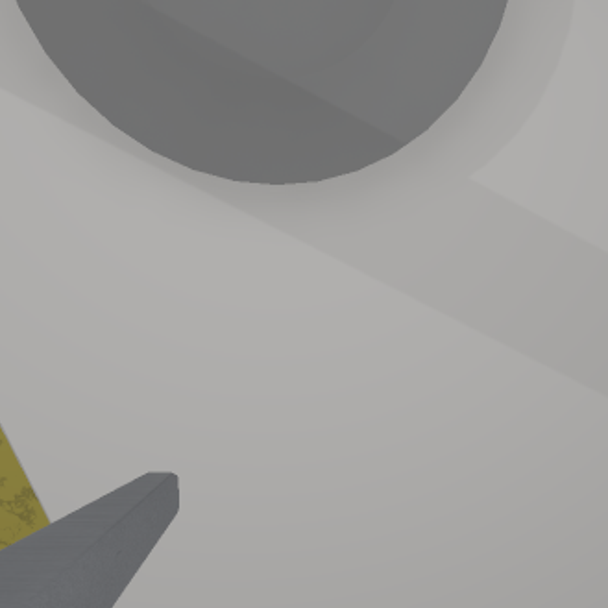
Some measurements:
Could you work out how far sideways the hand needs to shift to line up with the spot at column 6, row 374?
Probably 184 millimetres to the left.
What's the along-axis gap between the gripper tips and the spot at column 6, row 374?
Still 174 millimetres.
